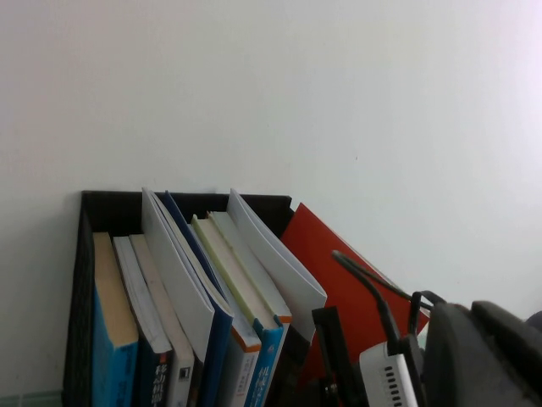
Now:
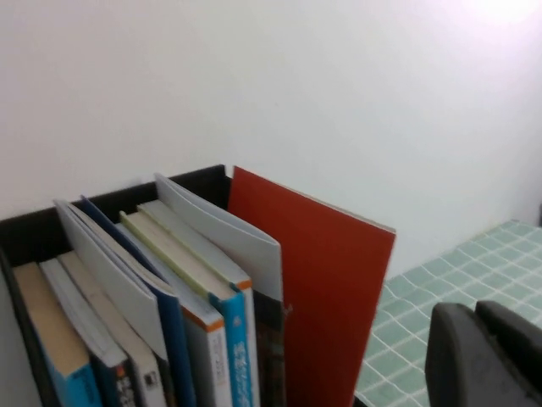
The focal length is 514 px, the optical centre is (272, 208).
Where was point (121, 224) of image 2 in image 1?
[191, 226]
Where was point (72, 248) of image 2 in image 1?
[143, 232]
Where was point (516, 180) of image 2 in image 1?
out of view
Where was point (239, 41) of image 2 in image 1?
[340, 96]
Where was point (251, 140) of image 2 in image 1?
[321, 183]
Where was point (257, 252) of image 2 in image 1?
[304, 295]
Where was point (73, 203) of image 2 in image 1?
[156, 194]
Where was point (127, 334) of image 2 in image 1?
[175, 328]
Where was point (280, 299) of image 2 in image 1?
[310, 341]
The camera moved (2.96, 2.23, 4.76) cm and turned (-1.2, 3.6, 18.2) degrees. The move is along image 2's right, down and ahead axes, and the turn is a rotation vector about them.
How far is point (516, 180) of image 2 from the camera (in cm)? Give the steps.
Same point in image 1: out of view, so can't triangulate
Estimated depth ≈ 96.2 cm
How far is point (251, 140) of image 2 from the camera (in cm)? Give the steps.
Same point in image 1: (321, 183)
Lens distortion: small
Corrected for the turn = (321, 183) rotated by (1.2, -3.6, -18.2) degrees = (277, 164)
Shift in x = 277 - 251 = 26 px
Pixels from centre = 277 - 272 = 5 px
Depth = (focal length · move right - pixels from centre · move ahead) / shift = (514 · 2.96 - 5 · 4.76) / 26 = (1521.44 - 23.8) / 26 = 1497.64 / 26 = 57.6 cm
